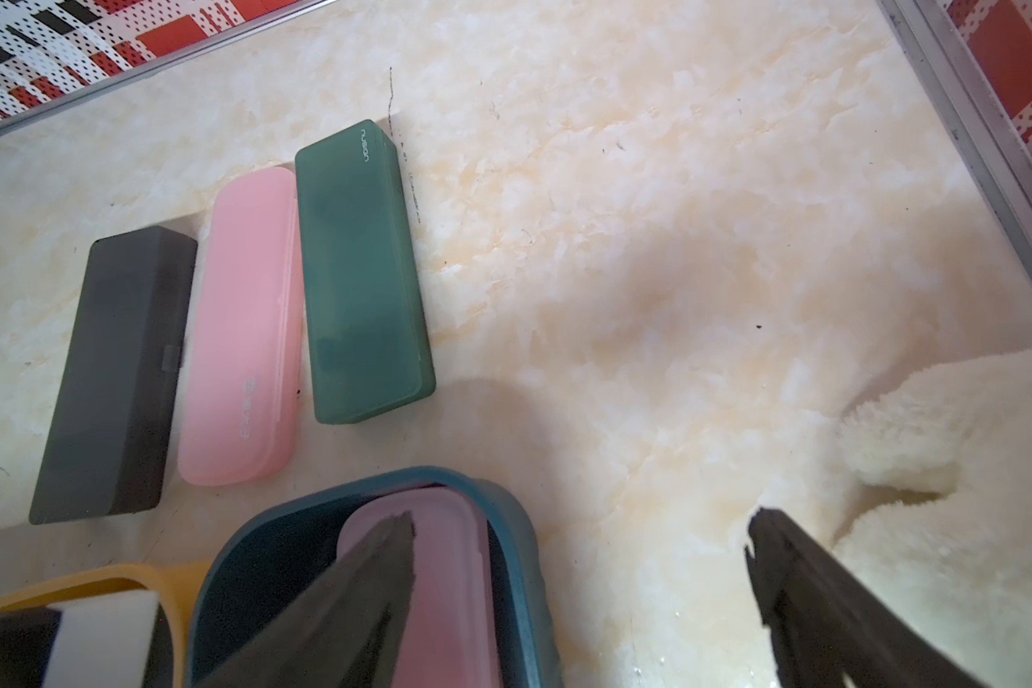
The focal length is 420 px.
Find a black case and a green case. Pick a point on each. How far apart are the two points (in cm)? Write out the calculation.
Black case: pixel (118, 371), depth: about 30.4 cm
Green case: pixel (362, 273), depth: about 28.6 cm
Gap across the image: about 20.0 cm
Depth gap = 30.4 - 28.6 = 1.8 cm
Straight-line distance = sqrt(gap across the image^2 + depth gap^2) = sqrt(20.0^2 + 1.8^2) = 20.1 cm
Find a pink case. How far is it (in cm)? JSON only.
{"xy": [242, 326], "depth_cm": 30.5}
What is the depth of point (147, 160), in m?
0.40
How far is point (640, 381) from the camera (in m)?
0.25
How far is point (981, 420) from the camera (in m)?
0.16
